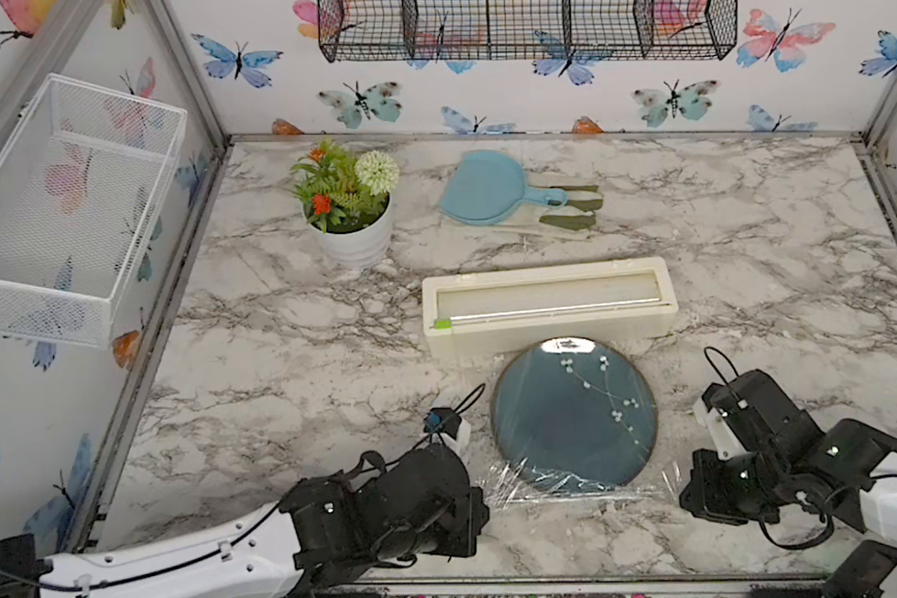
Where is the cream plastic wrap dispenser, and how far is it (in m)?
(490, 309), 0.933 m
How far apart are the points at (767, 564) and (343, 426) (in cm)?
54.3
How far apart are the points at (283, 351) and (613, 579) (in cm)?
52.3
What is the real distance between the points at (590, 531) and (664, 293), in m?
0.313
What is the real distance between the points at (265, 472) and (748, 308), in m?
0.698
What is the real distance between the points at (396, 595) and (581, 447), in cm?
27.1
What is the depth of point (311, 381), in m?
0.941
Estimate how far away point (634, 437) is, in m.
0.875
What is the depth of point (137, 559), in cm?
49.4
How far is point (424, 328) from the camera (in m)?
0.910
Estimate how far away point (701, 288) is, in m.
1.042
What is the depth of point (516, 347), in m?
0.949
